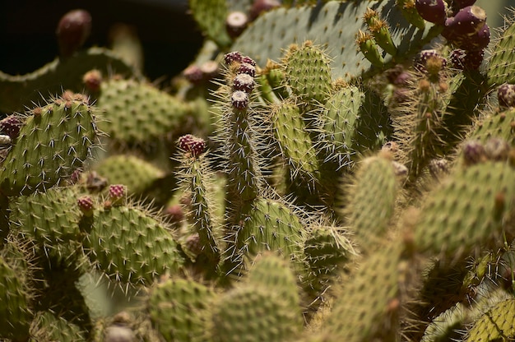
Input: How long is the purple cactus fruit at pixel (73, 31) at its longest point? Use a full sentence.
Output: The longest measurement of the purple cactus fruit at pixel (73, 31) is around 0.07 m.
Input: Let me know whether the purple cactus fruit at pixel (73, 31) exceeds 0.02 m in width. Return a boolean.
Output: True
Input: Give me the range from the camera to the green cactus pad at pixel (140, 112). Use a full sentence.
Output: From where the picture was taken, the green cactus pad at pixel (140, 112) is about 1.38 m away.
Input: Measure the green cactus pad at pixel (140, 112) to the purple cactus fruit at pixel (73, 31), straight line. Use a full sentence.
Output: distance from the green cactus pad at pixel (140, 112) to the purple cactus fruit at pixel (73, 31) is roughly 0.17 m
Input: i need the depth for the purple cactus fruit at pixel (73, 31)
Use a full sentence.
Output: The purple cactus fruit at pixel (73, 31) lies at roughly 1.43 m from the camera.
